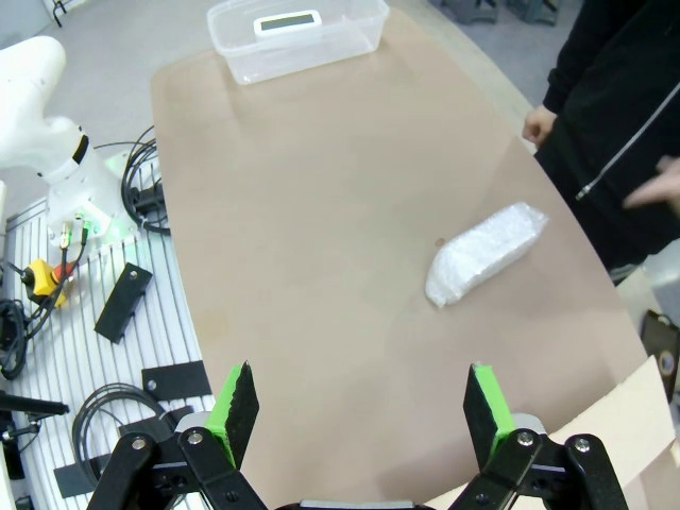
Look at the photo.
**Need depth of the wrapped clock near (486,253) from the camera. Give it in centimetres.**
Somewhere near 43.8cm.

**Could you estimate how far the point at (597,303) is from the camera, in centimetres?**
Approximately 48.7cm.

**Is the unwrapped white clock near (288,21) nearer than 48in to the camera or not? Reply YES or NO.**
YES

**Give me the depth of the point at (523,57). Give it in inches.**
78.6in, roughly.

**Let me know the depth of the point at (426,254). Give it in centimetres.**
I'd estimate 52.2cm.

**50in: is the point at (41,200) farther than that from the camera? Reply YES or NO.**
NO

